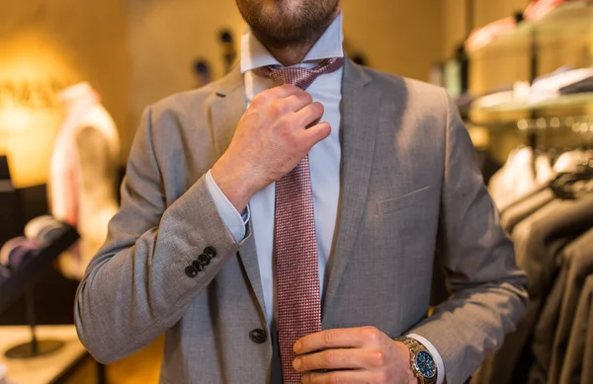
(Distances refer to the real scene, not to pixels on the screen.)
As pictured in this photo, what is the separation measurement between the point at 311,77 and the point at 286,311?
1.35ft

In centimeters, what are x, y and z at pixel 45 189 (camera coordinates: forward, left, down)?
(225, 110, -1)

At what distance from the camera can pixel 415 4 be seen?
4.84 m

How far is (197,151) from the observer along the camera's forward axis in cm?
92

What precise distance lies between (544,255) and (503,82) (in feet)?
7.27

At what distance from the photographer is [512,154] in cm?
208

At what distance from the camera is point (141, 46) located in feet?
15.5

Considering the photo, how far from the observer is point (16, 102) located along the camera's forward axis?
2152 millimetres

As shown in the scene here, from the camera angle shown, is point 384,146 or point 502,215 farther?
point 502,215

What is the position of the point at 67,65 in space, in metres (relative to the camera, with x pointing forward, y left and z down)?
(2.71, 1.21, -0.67)

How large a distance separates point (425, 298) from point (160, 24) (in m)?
4.41

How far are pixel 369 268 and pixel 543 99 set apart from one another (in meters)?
1.18

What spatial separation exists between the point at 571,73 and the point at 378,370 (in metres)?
1.36

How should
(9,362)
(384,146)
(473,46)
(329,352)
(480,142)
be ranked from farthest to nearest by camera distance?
(480,142) > (473,46) > (9,362) > (384,146) > (329,352)

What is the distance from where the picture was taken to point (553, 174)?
1.68 meters

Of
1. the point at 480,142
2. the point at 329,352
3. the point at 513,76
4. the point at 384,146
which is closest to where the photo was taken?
the point at 329,352

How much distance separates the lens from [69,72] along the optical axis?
272 cm

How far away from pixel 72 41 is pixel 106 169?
2.68 ft

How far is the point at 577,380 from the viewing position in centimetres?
105

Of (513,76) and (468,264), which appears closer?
(468,264)

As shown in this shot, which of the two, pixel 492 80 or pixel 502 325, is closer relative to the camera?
pixel 502 325

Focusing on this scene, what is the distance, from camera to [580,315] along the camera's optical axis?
1.05 metres

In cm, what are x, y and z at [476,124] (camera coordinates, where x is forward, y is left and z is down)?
(273, -96, -36)
